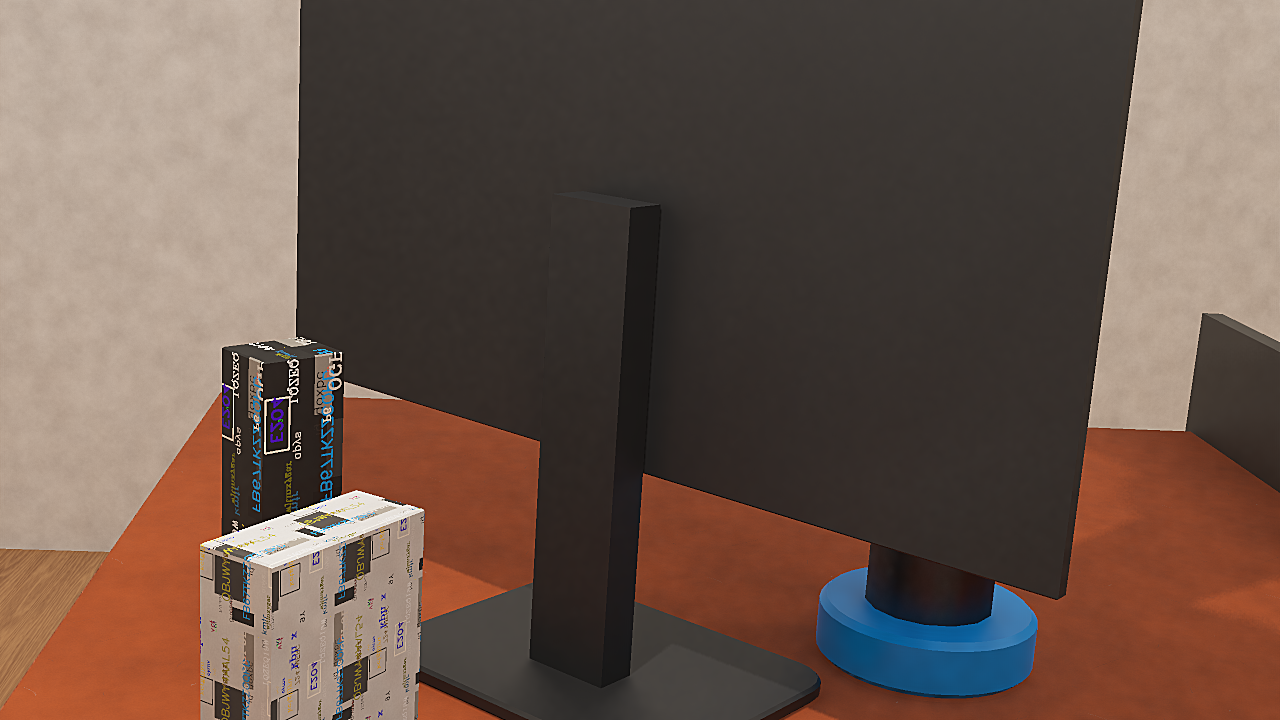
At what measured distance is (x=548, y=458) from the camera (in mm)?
905

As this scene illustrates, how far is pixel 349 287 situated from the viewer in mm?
1034

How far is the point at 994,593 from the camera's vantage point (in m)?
1.016

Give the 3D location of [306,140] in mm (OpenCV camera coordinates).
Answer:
(-214, -141, 1041)

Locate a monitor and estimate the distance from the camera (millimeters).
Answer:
(720,290), 845 millimeters

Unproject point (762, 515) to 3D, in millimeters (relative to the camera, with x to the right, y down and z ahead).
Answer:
(94, 120, 1246)

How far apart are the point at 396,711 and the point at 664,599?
39.3cm

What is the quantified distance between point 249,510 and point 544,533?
16.6 cm

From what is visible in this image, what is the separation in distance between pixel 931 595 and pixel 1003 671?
60 mm

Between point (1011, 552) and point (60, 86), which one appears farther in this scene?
point (60, 86)

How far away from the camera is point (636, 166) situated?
2.853ft

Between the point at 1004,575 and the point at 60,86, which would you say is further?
the point at 60,86

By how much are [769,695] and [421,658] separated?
7.85 inches

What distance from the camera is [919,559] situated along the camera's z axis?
3.125ft

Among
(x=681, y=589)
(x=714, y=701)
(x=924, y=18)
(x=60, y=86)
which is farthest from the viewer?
(x=60, y=86)

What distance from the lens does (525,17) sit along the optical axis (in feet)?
2.971

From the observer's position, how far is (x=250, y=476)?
84.2 centimetres

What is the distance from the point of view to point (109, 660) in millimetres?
923
